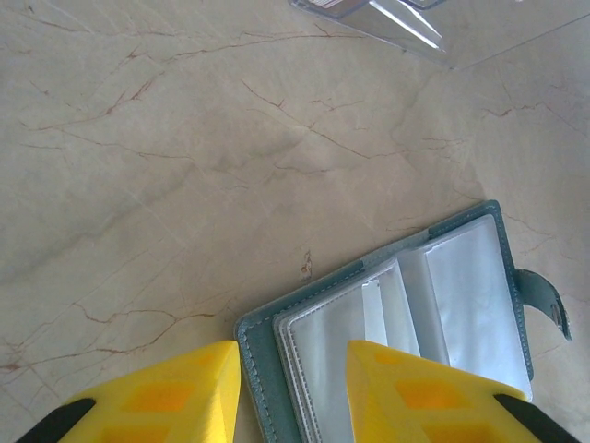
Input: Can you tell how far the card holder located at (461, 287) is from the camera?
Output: It's roughly 16.3 cm from the lens.
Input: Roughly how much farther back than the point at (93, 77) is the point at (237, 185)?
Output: Close to 2.1 cm.
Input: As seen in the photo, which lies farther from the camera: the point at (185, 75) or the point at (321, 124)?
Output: The point at (321, 124), it's more distant.
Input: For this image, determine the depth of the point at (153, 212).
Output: About 10.7 cm from the camera.
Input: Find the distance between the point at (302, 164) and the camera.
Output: 13.5 cm or so.
